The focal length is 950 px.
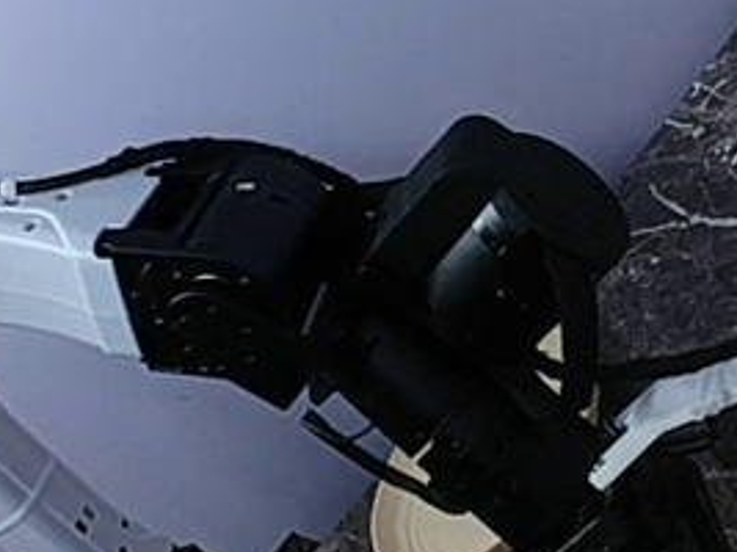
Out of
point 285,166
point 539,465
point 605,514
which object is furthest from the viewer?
point 285,166

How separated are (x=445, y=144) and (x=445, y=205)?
20mm

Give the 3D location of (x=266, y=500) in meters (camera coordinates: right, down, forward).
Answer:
(-0.088, 0.187, 0.777)

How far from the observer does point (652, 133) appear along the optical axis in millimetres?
812

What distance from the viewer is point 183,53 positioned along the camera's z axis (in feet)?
2.311

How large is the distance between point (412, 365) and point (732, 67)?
515mm

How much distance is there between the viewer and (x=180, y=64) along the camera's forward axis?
705 millimetres

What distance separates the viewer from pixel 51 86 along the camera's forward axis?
68.4cm

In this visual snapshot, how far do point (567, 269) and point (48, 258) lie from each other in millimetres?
189

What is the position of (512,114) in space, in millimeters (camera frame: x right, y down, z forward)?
(120, -135, 776)

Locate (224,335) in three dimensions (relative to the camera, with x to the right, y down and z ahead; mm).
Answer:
(-50, 21, 326)

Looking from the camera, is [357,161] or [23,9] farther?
[357,161]

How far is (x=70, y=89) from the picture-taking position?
688 millimetres

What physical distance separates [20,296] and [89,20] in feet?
1.278

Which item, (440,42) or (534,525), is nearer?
(534,525)

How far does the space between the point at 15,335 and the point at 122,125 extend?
0.597 ft

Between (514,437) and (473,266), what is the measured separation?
0.068 metres

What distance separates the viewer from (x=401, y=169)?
76.0 cm

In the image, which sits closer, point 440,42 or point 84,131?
point 84,131

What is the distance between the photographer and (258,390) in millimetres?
336

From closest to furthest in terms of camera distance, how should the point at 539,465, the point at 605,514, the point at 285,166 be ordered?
the point at 605,514 → the point at 539,465 → the point at 285,166

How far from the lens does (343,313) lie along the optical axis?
0.330 meters

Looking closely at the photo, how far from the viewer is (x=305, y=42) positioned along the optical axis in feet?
2.380
